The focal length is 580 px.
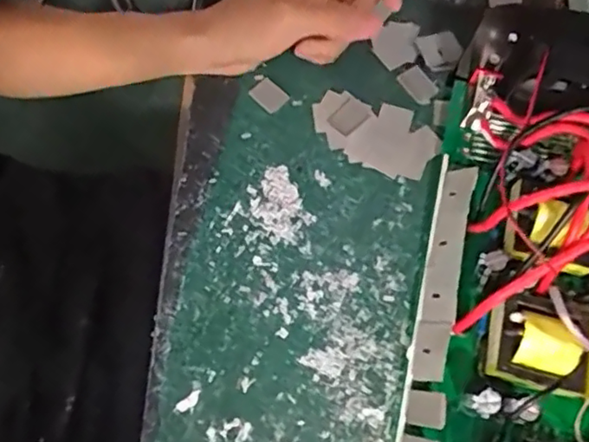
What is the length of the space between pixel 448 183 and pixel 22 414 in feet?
1.279

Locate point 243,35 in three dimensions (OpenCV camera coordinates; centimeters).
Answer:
(-3.1, -11.1, 34.9)

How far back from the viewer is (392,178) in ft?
1.242

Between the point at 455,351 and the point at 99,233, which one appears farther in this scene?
the point at 99,233

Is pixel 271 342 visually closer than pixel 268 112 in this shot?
Yes

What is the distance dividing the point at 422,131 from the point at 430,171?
1.16 inches

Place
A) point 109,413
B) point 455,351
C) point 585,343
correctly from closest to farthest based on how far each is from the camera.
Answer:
point 585,343 < point 455,351 < point 109,413

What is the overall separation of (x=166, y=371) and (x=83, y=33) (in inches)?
9.17

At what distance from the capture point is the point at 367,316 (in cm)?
34.8

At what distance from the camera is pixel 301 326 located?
345mm

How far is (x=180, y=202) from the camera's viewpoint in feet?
1.223

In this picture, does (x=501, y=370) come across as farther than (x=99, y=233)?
No

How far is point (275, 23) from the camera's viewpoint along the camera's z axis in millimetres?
336

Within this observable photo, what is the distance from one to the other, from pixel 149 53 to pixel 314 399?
245mm

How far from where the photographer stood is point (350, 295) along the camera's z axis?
35.2 centimetres

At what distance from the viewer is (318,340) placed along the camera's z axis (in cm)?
34.3

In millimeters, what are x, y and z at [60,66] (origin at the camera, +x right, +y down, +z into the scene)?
(-165, -109, 400)

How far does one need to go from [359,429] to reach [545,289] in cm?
12.6

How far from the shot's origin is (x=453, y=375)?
13.16 inches

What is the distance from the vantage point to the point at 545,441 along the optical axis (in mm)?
316

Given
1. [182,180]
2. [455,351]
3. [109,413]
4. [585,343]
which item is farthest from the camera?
[109,413]

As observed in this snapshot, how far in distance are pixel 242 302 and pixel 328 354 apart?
59mm

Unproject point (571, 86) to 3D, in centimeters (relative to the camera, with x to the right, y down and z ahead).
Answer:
(16.3, -7.9, 35.2)
